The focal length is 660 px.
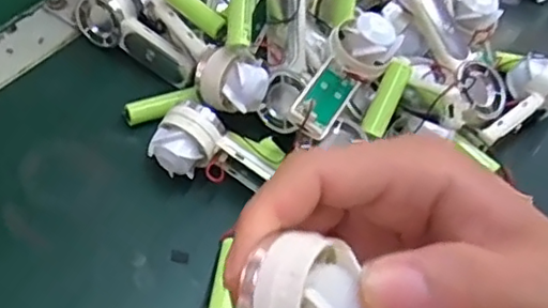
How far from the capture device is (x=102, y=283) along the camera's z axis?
1.154 ft

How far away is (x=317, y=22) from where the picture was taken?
1.460 feet

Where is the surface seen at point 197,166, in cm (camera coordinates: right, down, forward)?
(-4.7, 0.8, 40.5)

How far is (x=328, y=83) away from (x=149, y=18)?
0.434 feet

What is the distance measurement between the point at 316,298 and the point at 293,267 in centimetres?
1.0

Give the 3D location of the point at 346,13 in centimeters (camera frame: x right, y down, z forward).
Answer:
(4.5, -9.1, 44.4)

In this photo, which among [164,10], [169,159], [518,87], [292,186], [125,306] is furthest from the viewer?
[518,87]

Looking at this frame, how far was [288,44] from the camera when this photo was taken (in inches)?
16.69

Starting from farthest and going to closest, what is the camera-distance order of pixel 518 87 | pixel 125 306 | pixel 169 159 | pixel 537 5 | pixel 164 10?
pixel 537 5 > pixel 518 87 > pixel 164 10 > pixel 169 159 > pixel 125 306

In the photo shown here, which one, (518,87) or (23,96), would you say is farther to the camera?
(518,87)

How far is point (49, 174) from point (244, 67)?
0.135 metres

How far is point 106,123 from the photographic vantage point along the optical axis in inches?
16.48

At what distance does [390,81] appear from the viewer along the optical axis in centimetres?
42.1

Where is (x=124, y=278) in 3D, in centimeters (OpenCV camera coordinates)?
(-8.3, 6.9, 35.8)

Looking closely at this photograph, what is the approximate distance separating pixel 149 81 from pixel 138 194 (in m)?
0.095

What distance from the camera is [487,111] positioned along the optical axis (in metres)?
0.449

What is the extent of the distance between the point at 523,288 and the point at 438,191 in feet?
0.134

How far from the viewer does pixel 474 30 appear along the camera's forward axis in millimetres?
510

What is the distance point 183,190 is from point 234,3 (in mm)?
120

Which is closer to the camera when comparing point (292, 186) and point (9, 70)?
point (292, 186)

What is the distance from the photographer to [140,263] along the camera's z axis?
14.46 inches

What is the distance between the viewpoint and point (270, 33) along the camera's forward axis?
1.380ft

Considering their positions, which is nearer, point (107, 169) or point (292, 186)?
point (292, 186)
